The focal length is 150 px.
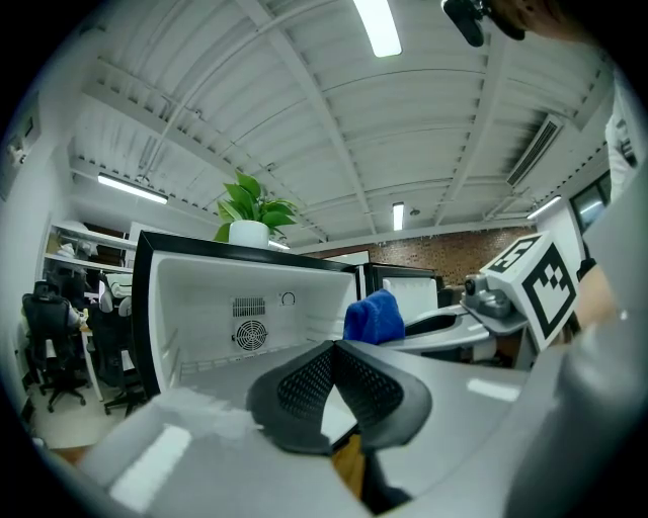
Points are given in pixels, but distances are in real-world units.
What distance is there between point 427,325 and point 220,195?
3370mm

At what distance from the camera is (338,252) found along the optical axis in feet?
13.642

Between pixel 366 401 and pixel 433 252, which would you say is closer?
pixel 366 401

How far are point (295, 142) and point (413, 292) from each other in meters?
2.045

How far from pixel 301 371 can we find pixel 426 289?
22.83 inches

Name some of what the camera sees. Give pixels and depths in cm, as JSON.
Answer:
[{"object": "cloth", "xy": [373, 318], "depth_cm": 12.3}]

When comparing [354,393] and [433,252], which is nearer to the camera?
[354,393]

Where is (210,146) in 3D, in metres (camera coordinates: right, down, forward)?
(-1.520, -1.494, 1.353)

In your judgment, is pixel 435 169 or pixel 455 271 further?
pixel 455 271

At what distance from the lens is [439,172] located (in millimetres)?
1927

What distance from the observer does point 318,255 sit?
425.1cm

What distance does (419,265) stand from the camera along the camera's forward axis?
136.26 inches

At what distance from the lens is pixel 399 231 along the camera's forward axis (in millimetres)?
3753

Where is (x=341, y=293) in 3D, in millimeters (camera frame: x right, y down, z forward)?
(30, 79, 388)

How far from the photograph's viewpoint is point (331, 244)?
4212 mm

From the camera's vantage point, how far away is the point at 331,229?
13.377ft

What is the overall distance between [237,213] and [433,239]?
4.254m

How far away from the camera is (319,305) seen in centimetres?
44.0
